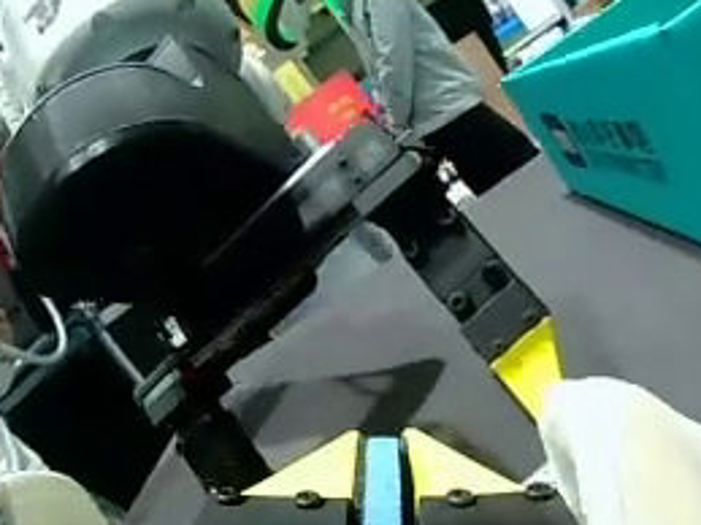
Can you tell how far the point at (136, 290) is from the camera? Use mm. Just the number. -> 168
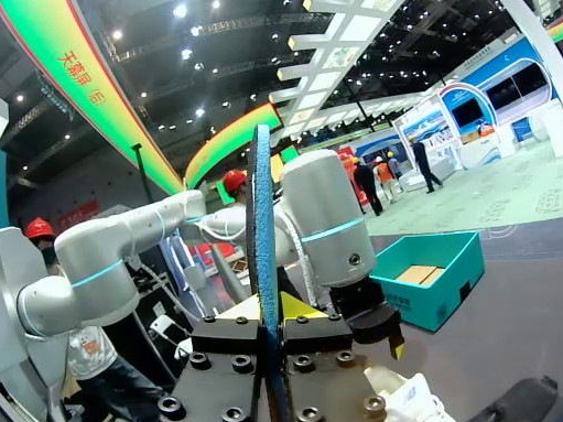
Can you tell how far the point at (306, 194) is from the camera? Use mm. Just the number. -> 302
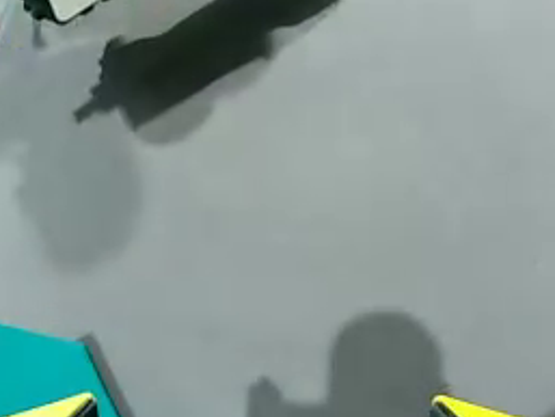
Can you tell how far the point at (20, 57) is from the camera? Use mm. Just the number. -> 431
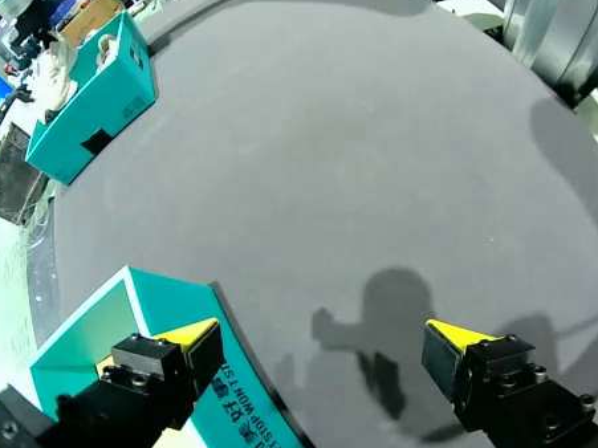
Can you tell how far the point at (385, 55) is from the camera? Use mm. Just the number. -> 379
